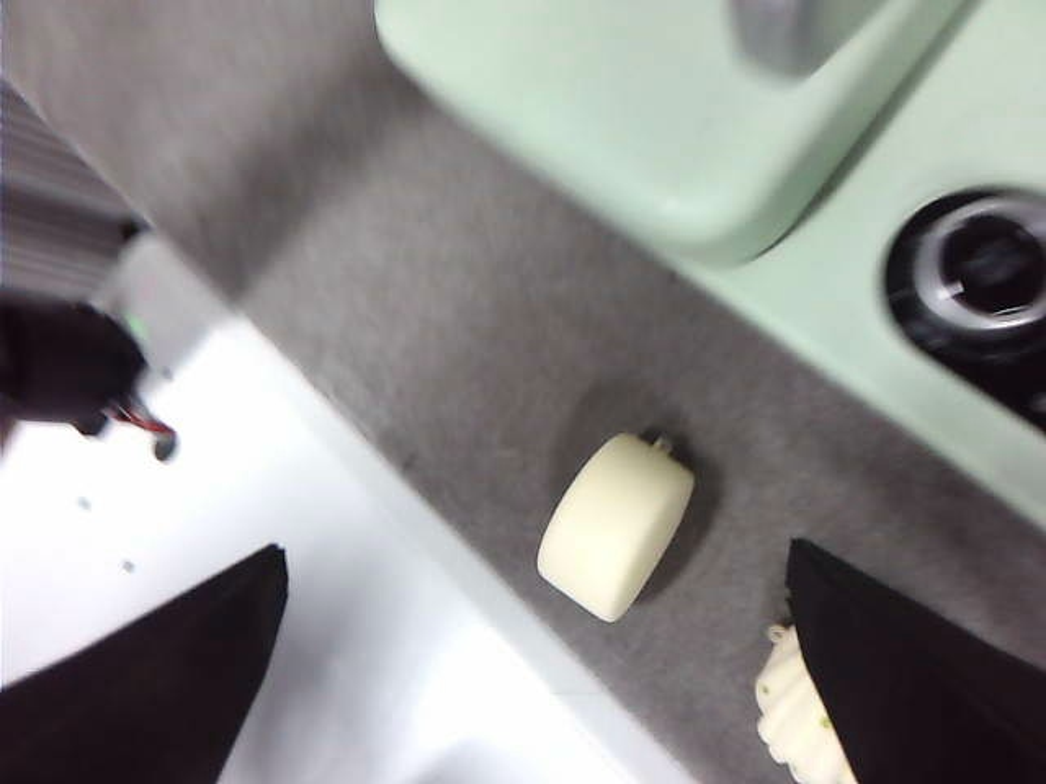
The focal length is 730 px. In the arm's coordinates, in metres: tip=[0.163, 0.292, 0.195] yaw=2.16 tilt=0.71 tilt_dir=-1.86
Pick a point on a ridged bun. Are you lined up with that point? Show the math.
Ridged bun: pixel (800, 721)
Going straight down, the gripper lands at: (754, 538)
Gap right in the picture: about 0.015 m
Gap up in the picture: about -0.056 m
Picture right, in the arm's axes = (cos(yaw), sin(yaw)) = (cos(2.16), sin(2.16)) = (-0.556, 0.831)
Picture up, in the arm's axes = (-sin(yaw), cos(yaw)) = (-0.831, -0.556)
Move = gap right * picture right + gap up * picture up = 0.015 * (-0.556, 0.831) + (-0.056) * (-0.831, -0.556) = (0.038, 0.044) m
Target = tip + move = (0.163, 0.292) + (0.038, 0.044) = (0.201, 0.336) m
Length of the move = sqrt(0.038^2 + 0.044^2) = 0.058 m
Lined up (within 0.02 m)? 0.058 >= 0.02, so no
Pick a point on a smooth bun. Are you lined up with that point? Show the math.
Smooth bun: pixel (615, 525)
Going straight down, the gripper lands at: (754, 538)
Gap right in the picture: about -0.037 m
Gap up in the picture: about 0.004 m
Picture right, in the arm's axes = (cos(yaw), sin(yaw)) = (cos(2.16), sin(2.16)) = (-0.556, 0.831)
Picture up, in the arm's axes = (-sin(yaw), cos(yaw)) = (-0.831, -0.556)
Move = gap right * picture right + gap up * picture up = -0.037 * (-0.556, 0.831) + 0.004 * (-0.831, -0.556) = (0.017, -0.033) m
Target = tip + move = (0.163, 0.292) + (0.017, -0.033) = (0.180, 0.259) m
Length of the move = sqrt(0.017^2 + (-0.033)^2) = 0.037 m
Lined up (within 0.02 m)? 0.037 >= 0.02, so no
